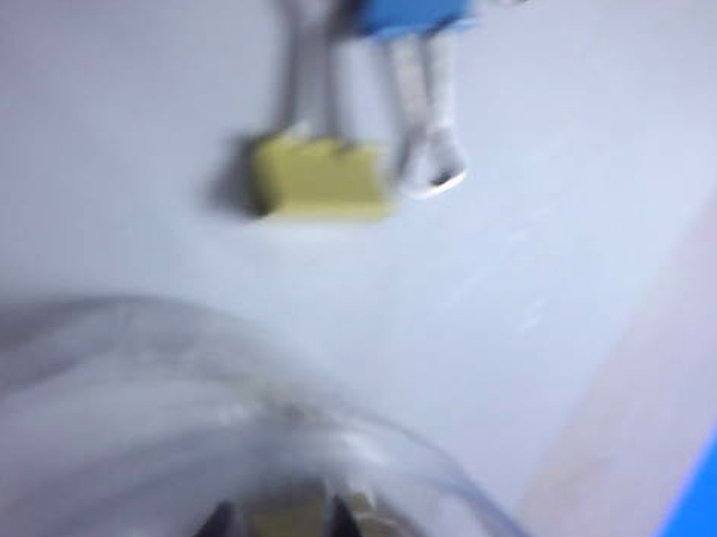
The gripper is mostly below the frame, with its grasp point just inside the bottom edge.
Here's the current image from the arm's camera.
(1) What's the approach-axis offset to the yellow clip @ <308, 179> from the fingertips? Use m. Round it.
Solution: 0.06
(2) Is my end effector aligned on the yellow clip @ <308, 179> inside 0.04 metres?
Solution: Yes.
